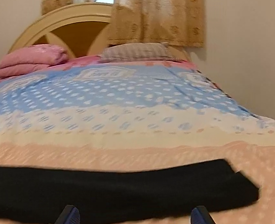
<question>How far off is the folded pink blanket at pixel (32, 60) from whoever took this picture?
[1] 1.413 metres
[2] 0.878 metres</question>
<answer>1</answer>
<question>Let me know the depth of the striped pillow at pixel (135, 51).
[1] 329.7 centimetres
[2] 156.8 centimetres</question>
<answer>2</answer>
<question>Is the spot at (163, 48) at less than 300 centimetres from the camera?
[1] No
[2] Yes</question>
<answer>2</answer>
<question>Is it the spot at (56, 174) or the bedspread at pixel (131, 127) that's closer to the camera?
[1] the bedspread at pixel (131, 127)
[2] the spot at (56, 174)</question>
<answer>2</answer>
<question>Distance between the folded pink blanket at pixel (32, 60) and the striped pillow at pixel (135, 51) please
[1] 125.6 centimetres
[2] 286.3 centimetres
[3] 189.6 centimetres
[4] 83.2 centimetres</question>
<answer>4</answer>
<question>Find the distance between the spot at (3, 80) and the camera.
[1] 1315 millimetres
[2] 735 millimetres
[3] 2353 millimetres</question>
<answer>1</answer>
